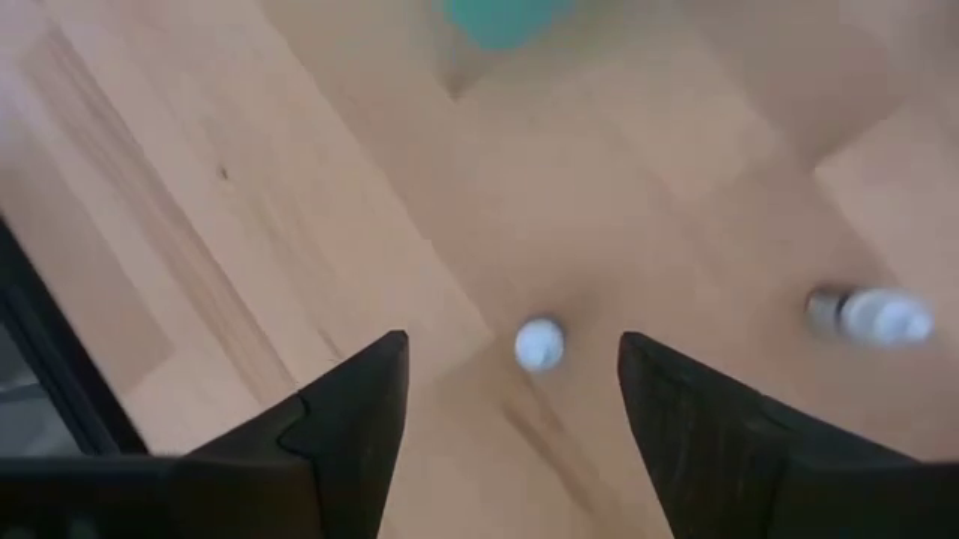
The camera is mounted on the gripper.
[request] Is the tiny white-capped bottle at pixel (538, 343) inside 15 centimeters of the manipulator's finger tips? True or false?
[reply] True.
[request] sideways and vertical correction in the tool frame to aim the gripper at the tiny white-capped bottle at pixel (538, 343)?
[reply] Right 1.1 centimeters, down 3.1 centimeters.
